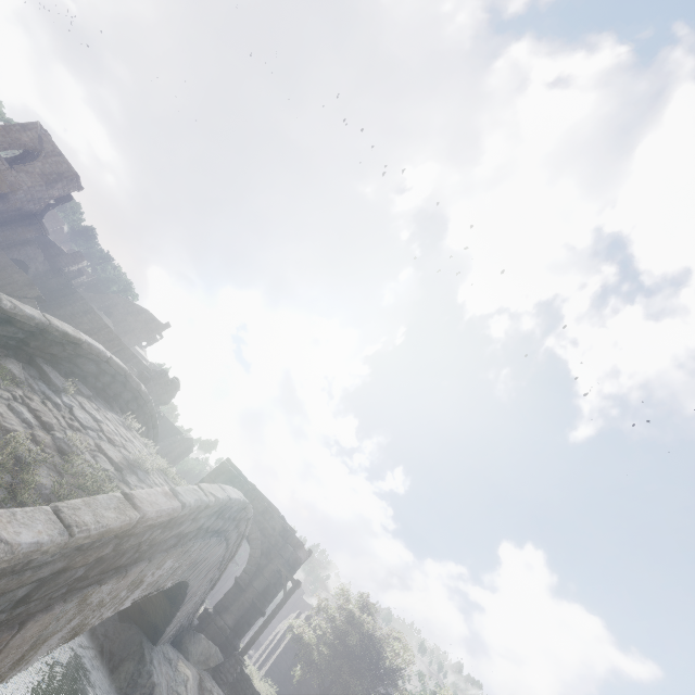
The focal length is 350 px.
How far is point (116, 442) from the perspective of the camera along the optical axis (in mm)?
5500

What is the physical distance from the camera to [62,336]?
5.63 m

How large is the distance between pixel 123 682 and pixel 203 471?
6175 centimetres

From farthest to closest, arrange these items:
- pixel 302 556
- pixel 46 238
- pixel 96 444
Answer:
1. pixel 46 238
2. pixel 302 556
3. pixel 96 444

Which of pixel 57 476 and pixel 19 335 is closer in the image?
pixel 57 476

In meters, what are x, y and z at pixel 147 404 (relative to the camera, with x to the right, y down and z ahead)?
(-4.93, 1.40, 8.55)

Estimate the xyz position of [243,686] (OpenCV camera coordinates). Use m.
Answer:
(-4.72, 15.44, 15.81)

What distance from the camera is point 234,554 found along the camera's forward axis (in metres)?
9.38

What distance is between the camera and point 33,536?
2.24 metres

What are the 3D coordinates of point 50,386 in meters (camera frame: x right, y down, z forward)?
(-4.55, 0.59, 5.32)

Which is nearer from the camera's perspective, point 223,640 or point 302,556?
point 223,640

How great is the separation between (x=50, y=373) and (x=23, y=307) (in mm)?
1067

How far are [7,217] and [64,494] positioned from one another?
134ft

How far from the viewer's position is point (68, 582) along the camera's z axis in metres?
3.00

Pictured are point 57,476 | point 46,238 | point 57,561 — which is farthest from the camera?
point 46,238

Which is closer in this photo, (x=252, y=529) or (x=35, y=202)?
(x=252, y=529)

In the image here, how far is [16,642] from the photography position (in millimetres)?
2854

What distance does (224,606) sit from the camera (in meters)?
17.3

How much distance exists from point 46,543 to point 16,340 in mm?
4303

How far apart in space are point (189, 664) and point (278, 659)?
77.0 feet

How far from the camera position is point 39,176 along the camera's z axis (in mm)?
30219

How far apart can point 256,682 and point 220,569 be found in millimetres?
20797

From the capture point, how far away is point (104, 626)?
8766 millimetres
